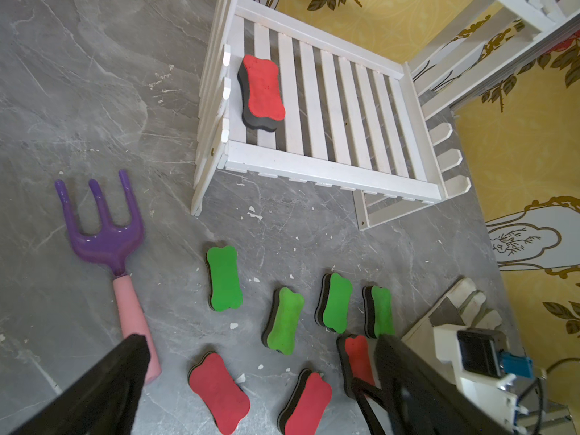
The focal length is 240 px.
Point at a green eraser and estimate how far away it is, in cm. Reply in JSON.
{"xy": [226, 292], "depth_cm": 29.3}
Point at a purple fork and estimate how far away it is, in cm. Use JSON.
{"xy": [105, 248], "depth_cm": 26.8}
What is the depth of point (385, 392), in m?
0.09
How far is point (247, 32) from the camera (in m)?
0.29
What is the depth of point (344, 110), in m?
0.34
